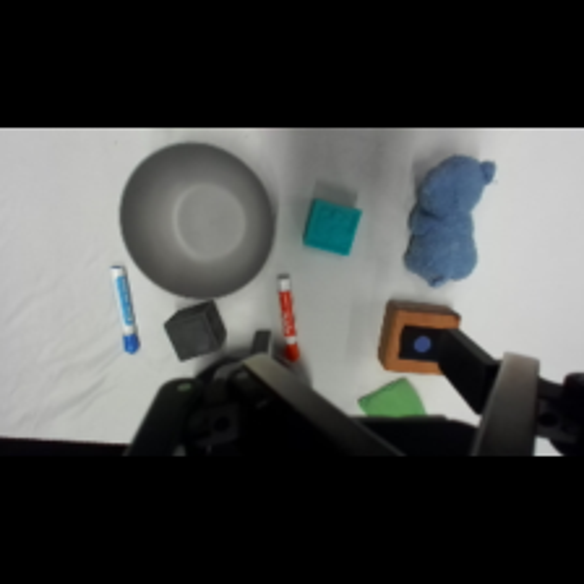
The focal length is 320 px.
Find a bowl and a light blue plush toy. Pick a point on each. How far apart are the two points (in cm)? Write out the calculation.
Bowl: at (199, 220), depth: about 40.9 cm
Light blue plush toy: at (447, 220), depth: about 37.2 cm
Offset across the image: about 30.4 cm
Depth offset = 40.9 - 37.2 = 3.7 cm
Straight-line distance = sqrt(offset across the image^2 + depth offset^2) = sqrt(30.4^2 + 3.7^2) = 30.6 cm
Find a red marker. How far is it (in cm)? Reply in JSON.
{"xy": [288, 316], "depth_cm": 43.3}
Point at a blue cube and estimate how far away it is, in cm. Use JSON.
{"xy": [335, 225], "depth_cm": 36.9}
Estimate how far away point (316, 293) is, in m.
0.438
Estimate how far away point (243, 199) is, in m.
0.400
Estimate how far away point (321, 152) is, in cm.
39.3
